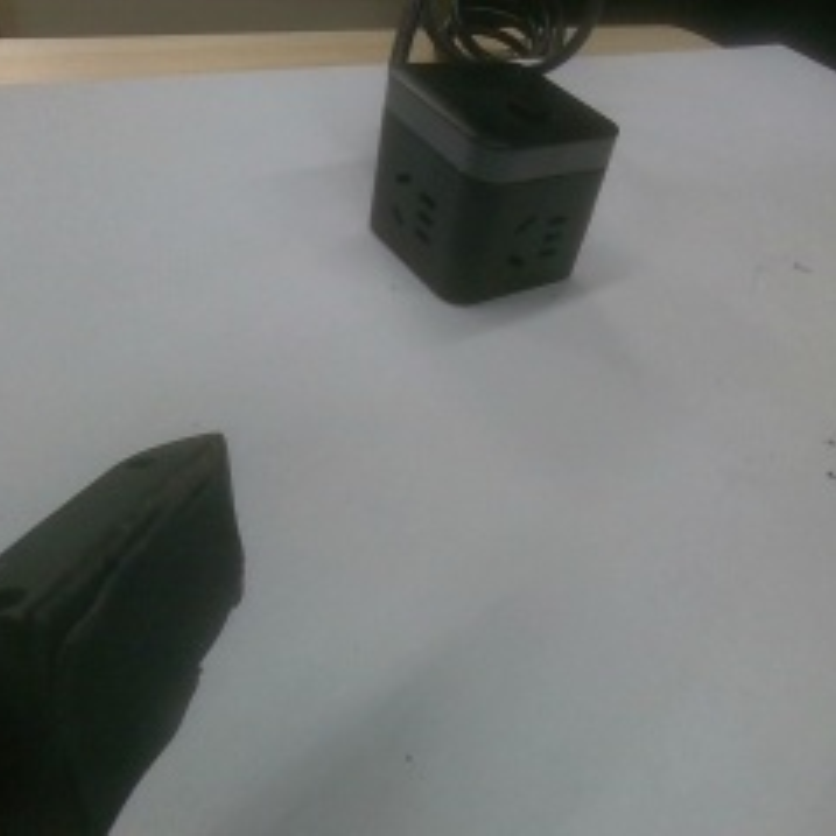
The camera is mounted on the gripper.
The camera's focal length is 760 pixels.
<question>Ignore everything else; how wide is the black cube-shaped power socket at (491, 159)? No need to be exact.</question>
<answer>roughly 72 millimetres</answer>
